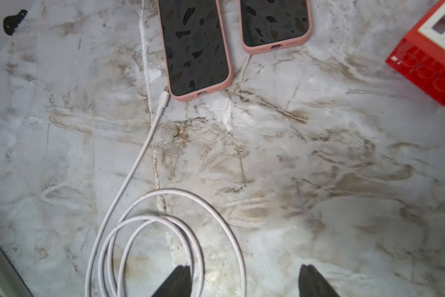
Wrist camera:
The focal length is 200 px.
**How far from the tips of my gripper is the port seen at (202, 93) (millimeters)? Just the number.**
177

